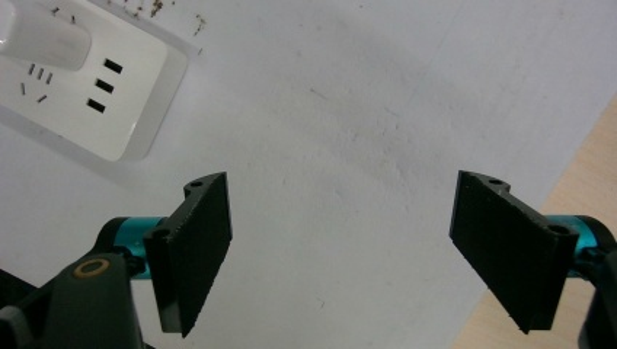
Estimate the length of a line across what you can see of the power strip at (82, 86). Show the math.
Real size ≈ 8.3 cm
Edges: (58, 133), (117, 19)
Size in pixels = √((117 − 58)² + (133 − 19)²) = 128 px
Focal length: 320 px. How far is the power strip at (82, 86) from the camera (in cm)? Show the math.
Depth = focal length × real size / size in pixels = 320 × 8.3 / 128 = 20.8 cm
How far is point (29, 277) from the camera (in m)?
0.249
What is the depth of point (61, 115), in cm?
20.4
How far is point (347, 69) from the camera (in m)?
0.220
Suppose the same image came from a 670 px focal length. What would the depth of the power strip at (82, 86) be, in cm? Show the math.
Depth = focal length × real size / size in pixels = 670 × 8.3 / 128 = 43.4 cm
